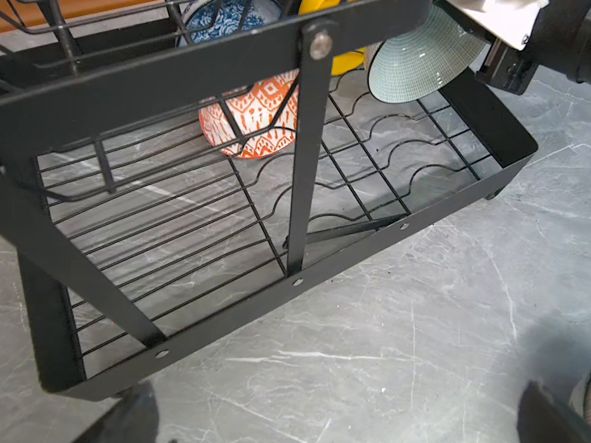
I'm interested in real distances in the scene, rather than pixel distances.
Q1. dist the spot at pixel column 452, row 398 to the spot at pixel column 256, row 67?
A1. Around 291 mm

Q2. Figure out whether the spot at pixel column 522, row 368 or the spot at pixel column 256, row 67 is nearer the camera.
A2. The spot at pixel column 256, row 67

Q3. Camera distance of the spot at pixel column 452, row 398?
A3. Around 297 mm

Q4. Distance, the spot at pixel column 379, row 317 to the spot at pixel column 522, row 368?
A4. Around 129 mm

